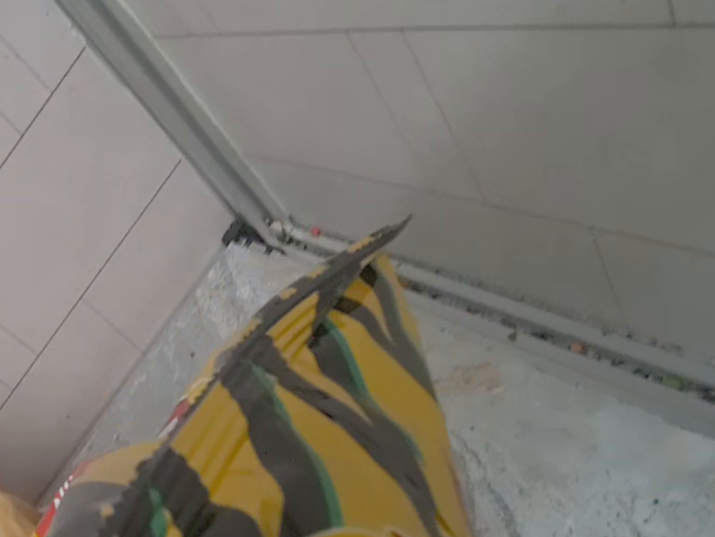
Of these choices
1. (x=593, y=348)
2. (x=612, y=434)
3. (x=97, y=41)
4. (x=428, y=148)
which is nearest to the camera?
(x=612, y=434)

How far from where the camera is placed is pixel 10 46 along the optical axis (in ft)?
1.639

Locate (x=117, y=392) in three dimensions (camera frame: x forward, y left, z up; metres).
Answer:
(0.618, 0.213, -0.101)

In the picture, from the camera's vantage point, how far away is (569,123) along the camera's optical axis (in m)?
0.372

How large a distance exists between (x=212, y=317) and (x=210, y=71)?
0.183 metres

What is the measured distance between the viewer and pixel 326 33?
1.367 feet

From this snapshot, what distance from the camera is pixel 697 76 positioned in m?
0.312

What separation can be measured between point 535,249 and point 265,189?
0.828 ft

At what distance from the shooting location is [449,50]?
0.373m

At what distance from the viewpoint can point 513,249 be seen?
0.482 meters

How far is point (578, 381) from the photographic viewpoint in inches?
17.40

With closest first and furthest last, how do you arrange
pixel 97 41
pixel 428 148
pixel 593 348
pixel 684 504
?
pixel 684 504 → pixel 428 148 → pixel 593 348 → pixel 97 41

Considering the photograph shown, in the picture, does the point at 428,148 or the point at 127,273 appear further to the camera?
the point at 127,273

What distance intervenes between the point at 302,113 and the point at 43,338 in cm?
26.4

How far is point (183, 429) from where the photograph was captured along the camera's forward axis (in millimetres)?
88

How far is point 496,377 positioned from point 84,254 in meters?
0.325

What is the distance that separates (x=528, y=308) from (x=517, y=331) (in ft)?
0.064

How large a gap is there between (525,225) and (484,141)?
0.063 metres

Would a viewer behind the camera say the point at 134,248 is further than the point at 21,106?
Yes

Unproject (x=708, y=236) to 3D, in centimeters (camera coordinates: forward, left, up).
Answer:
(38.0, -13.8, 0.7)

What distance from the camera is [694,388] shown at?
45.1 cm

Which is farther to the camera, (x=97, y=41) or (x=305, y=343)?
(x=97, y=41)

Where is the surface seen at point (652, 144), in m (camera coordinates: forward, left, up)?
(0.354, -0.108, 0.041)
